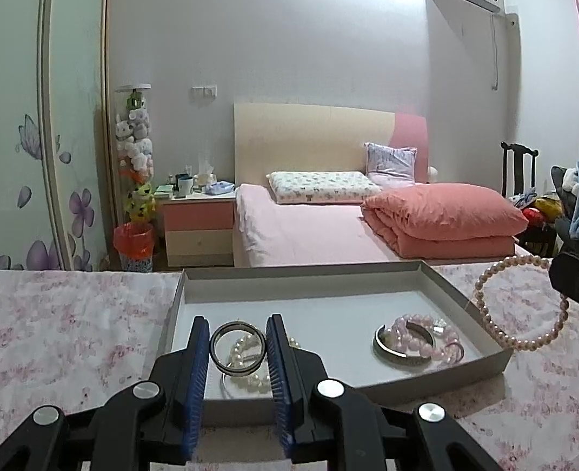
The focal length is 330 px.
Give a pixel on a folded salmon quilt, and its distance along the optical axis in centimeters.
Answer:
[445,218], 126.0 centimeters

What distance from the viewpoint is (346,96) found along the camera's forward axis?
2286mm

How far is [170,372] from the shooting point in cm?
8.4

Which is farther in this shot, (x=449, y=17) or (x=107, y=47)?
(x=449, y=17)

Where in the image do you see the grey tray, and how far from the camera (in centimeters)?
[493, 357], 25.5 centimeters

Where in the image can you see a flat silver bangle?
(399, 357)

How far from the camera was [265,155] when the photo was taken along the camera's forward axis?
7.309 ft

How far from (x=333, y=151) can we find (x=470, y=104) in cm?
146.2

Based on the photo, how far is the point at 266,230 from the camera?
4.985 ft

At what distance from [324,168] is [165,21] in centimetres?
154.2

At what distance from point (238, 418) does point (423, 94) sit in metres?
2.771

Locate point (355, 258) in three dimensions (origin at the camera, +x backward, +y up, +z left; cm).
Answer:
(-130.0, -8.9, -26.4)

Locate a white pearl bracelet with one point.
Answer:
(253, 375)

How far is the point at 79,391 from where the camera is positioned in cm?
22.2

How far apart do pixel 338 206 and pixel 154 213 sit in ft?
3.845

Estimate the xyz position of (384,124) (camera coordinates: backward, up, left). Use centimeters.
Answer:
(-233.1, 81.9, -72.4)

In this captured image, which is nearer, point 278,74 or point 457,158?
point 278,74

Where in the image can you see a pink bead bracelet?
[428, 335]

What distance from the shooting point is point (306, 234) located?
1.497m

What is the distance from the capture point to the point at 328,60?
217.7 centimetres

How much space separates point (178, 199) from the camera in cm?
193.6

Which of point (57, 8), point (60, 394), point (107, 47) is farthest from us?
point (107, 47)
